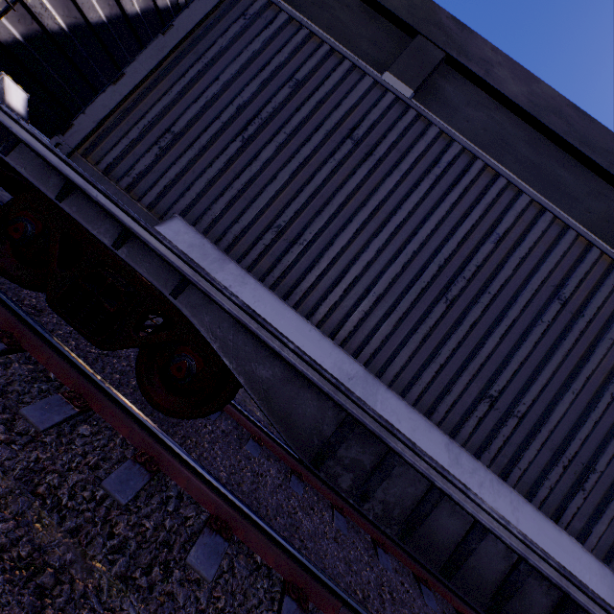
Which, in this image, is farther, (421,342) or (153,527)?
(421,342)

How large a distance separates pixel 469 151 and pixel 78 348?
451cm

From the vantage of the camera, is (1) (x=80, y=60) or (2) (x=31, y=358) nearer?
(2) (x=31, y=358)

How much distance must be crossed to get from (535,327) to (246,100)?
3563 millimetres

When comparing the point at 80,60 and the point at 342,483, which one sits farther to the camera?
the point at 80,60

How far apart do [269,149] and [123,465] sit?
299 centimetres

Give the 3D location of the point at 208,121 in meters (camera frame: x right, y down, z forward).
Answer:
(-0.98, -1.85, 3.07)

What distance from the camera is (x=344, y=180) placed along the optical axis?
3.01 meters

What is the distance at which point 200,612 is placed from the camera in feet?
6.14

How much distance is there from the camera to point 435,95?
8336 millimetres

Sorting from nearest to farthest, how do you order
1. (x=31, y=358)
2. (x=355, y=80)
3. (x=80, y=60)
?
1. (x=31, y=358)
2. (x=355, y=80)
3. (x=80, y=60)

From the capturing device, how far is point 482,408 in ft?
9.13

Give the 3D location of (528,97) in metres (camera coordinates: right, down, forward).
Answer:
(5.84, -5.53, 8.10)

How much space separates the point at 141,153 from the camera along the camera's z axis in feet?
9.89

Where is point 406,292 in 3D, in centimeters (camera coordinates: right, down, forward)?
(94, -14, 289)

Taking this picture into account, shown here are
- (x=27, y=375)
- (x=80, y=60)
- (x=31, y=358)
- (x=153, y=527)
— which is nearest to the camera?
(x=153, y=527)

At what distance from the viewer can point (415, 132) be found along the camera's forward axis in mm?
3100

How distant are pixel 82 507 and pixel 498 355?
3424 mm

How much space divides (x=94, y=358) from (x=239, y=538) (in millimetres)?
2352

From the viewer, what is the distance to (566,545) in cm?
259

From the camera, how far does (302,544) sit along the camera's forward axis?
3096 millimetres

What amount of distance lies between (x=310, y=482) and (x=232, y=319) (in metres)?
3.11

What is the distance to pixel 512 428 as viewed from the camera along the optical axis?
9.09 ft
